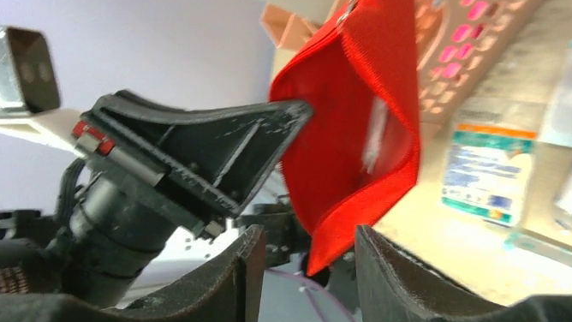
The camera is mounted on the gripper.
> 2 inches forward along the gripper axis — would that still leave it short of the red pouch?
Yes
> Would you need to slide right to line up with the red pouch?
Yes
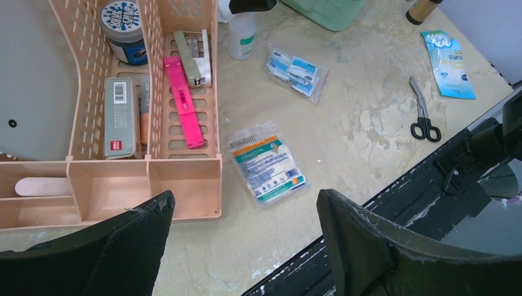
> 7 inches forward along the gripper axis — would that still leave it short of the grey box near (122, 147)?
No
> Would you need to slide right to line up with the grey box?
No
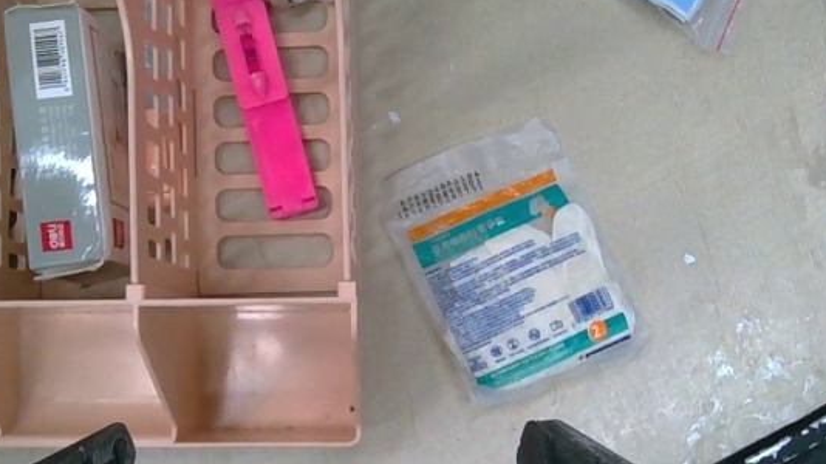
> 10 inches forward along the gripper axis — would that still leave it short of the grey box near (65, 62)?
No
> Would you need to slide right to line up with the grey box?
No
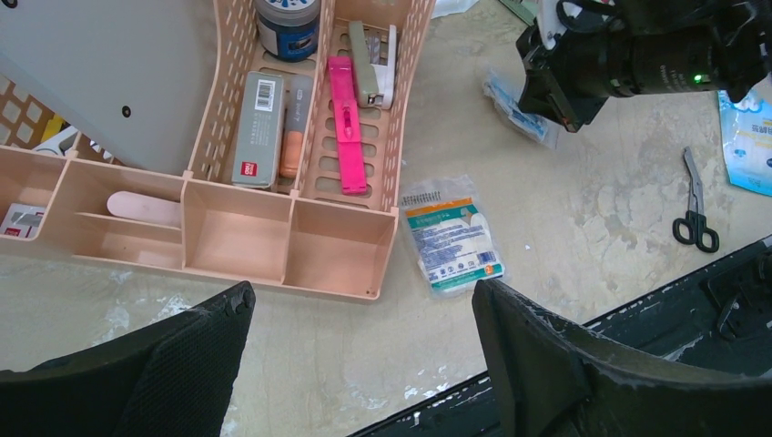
> 20 inches forward along the gripper axis — would that still leave it short of the grey box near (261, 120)?
No
> Would you need to slide right to line up with the grey box?
No
